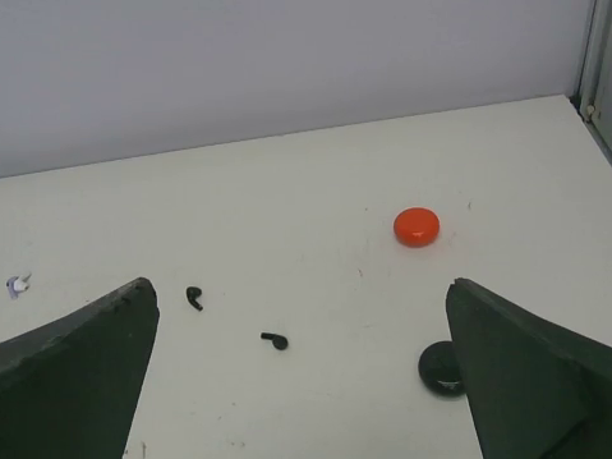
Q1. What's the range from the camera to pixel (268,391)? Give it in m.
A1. 0.447

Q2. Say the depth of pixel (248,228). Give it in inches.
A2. 24.1

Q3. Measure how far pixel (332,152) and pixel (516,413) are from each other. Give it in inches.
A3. 23.7

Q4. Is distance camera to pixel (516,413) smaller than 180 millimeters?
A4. yes

